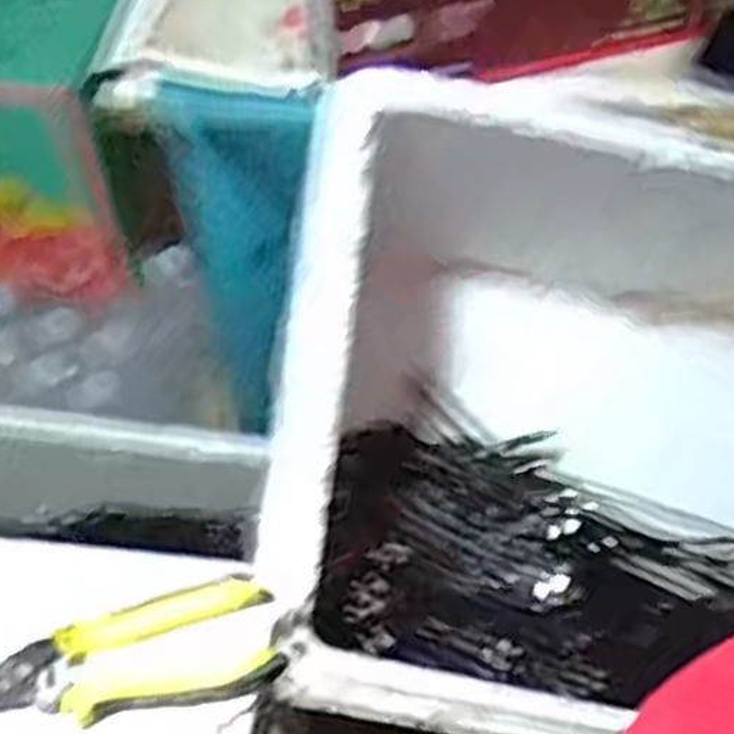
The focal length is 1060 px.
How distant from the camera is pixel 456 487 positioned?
669mm

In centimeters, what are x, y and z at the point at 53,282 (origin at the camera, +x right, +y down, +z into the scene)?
(-29.7, -8.0, 100.5)

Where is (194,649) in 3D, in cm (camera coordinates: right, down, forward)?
(-7.9, 12.9, 47.3)

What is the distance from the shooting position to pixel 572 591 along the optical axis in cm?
61.6

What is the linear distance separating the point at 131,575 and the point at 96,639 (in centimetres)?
4.0

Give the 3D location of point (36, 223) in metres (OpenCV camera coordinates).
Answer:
(-0.299, -0.129, 0.962)

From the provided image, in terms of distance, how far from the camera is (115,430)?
0.908m

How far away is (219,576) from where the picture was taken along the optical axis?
1.673 ft

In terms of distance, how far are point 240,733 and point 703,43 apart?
0.497 metres

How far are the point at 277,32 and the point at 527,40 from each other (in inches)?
6.69

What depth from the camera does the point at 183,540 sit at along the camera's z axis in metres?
0.986

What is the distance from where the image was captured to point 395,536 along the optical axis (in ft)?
2.071

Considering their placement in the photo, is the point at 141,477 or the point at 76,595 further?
the point at 141,477

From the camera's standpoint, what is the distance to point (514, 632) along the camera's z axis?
23.74 inches

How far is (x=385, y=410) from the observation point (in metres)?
0.759

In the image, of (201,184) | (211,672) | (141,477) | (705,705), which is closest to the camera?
(705,705)

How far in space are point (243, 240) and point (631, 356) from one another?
309 mm

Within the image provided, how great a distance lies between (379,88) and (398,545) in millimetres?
257

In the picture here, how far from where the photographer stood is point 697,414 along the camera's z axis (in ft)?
2.783

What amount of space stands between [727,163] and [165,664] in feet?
1.364

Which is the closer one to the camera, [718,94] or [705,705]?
[705,705]

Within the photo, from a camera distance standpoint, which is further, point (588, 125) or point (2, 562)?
point (588, 125)

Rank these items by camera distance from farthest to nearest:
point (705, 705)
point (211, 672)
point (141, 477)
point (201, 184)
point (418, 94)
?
point (141, 477) → point (201, 184) → point (418, 94) → point (211, 672) → point (705, 705)
